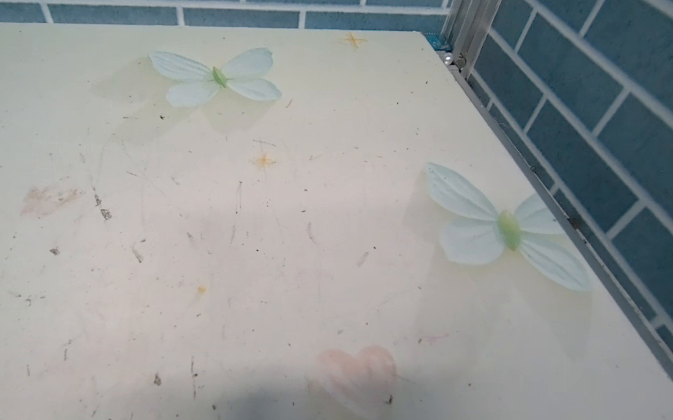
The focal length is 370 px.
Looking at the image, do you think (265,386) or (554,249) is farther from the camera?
(554,249)

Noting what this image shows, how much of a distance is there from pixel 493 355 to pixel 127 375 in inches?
6.73

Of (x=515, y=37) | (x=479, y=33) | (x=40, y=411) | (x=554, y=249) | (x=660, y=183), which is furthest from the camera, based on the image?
(x=479, y=33)

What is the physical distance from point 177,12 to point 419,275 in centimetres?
35.1

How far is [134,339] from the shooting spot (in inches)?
6.16

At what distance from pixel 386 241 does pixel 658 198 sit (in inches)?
7.52

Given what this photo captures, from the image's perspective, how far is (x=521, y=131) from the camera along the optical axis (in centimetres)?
40.0

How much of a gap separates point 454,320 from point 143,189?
19.1cm

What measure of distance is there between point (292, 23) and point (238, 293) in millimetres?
331

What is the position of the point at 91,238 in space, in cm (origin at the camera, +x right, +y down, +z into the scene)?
(-13.4, 1.5, 19.0)

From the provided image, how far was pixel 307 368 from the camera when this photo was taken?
6.46 inches

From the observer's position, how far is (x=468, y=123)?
12.86 inches

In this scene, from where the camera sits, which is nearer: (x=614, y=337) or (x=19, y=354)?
(x=19, y=354)

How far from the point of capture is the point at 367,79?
0.35 metres

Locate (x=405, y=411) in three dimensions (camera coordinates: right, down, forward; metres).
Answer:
(0.030, 0.083, 0.160)

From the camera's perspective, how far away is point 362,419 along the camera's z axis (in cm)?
15.3

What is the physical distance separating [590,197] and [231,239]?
0.934 ft

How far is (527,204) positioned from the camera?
0.886 feet

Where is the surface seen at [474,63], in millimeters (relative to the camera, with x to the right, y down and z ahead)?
(151, -150, 470)

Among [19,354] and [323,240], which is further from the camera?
[323,240]

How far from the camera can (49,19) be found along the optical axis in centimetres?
36.2

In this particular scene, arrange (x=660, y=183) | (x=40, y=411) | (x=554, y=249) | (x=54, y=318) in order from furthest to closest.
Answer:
(x=660, y=183)
(x=554, y=249)
(x=54, y=318)
(x=40, y=411)

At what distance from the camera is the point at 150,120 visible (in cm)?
26.6
